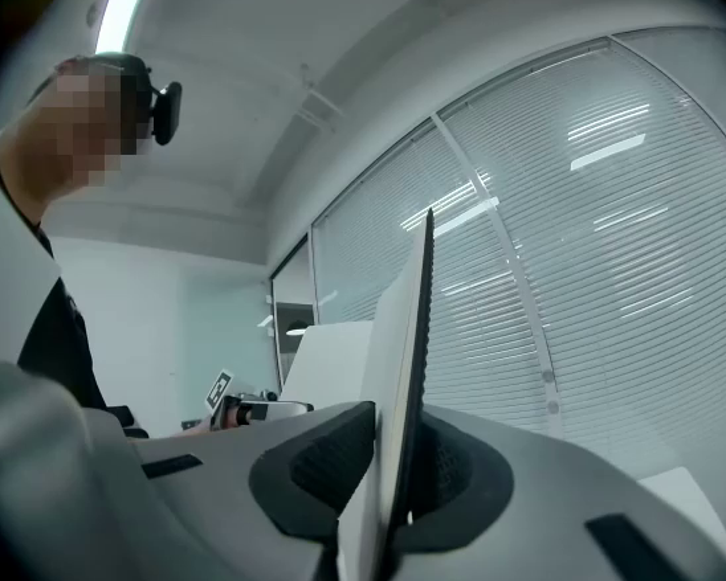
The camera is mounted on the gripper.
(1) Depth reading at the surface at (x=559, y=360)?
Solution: Approximately 437 mm
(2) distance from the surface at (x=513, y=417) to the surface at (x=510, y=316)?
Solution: Approximately 357 mm
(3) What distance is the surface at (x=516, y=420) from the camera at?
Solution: Approximately 490 mm
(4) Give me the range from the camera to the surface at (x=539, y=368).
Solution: Approximately 474 mm
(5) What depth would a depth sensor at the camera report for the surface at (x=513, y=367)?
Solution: Approximately 536 mm
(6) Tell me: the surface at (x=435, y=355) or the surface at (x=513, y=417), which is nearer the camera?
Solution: The surface at (x=513, y=417)
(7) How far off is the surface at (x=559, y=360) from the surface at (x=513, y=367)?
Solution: Approximately 156 mm
